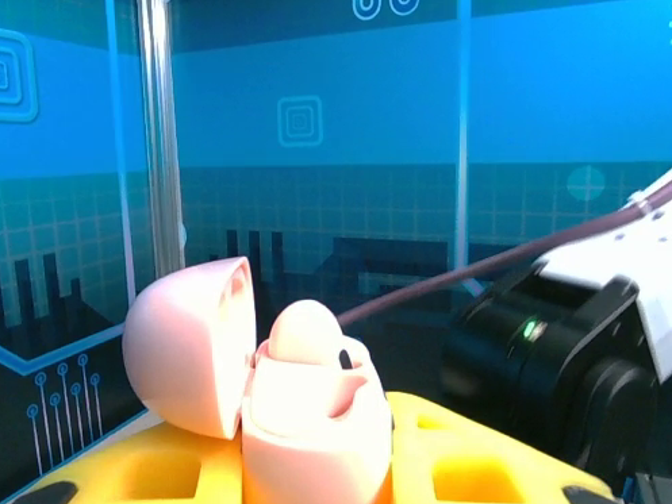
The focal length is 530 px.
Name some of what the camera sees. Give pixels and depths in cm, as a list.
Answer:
- pale pink charging case (317, 451): 6.3 cm

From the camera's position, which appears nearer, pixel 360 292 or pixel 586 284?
pixel 586 284

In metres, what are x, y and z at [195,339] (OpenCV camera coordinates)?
(-0.018, 0.011, 0.065)

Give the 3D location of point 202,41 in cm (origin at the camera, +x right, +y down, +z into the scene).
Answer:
(-21.6, -34.0, 82.6)

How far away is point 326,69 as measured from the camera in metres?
0.762

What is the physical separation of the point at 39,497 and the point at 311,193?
29.97 inches

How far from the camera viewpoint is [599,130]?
2.139ft

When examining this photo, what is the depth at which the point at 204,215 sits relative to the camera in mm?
891

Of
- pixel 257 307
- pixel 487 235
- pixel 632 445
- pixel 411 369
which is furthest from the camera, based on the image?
pixel 257 307

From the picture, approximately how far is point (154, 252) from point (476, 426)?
89.3 centimetres

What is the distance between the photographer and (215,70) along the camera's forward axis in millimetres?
829

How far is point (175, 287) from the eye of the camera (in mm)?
74

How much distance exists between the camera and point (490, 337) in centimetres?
23.5

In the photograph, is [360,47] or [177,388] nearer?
[177,388]

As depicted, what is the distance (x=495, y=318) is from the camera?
241mm

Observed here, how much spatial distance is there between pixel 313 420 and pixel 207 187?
848 mm

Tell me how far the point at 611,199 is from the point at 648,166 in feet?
0.176

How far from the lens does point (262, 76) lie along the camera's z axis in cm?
80.0
